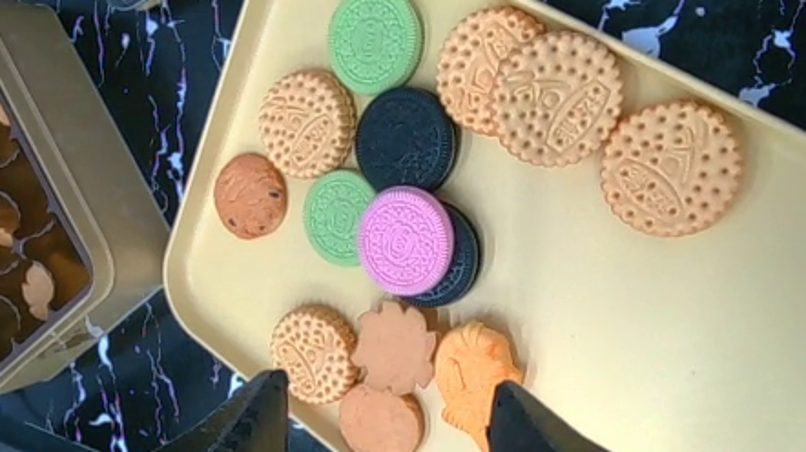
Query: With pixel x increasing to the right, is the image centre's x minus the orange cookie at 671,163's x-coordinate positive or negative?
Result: Negative.
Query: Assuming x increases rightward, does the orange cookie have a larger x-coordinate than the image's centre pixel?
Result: Yes.
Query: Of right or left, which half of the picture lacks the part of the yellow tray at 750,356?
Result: Left.
